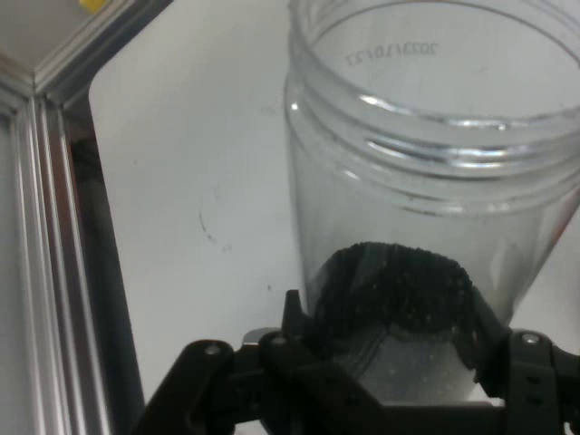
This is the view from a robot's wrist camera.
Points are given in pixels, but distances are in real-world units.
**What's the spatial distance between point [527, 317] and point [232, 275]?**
about 22.6 cm

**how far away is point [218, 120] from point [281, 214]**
about 13.6 cm

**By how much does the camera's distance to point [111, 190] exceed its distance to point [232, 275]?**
about 13.1 cm

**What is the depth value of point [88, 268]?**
about 69.8 cm

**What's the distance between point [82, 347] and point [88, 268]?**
about 12.4 cm

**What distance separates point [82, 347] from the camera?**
about 60.5 cm

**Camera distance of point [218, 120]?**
about 52.3 cm

